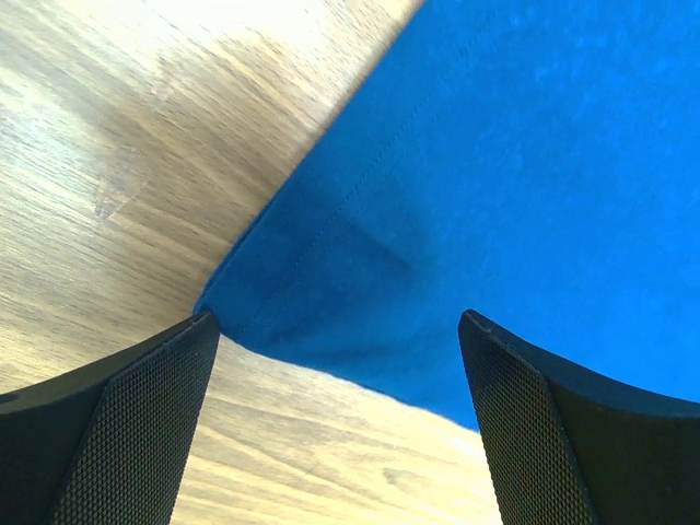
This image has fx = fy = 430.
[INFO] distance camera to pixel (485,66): 5.5 in
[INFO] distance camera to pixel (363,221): 6.0 in
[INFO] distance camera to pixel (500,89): 5.7 in
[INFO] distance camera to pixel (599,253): 7.4 in
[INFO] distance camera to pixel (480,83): 5.6 in
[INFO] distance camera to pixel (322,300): 6.3 in
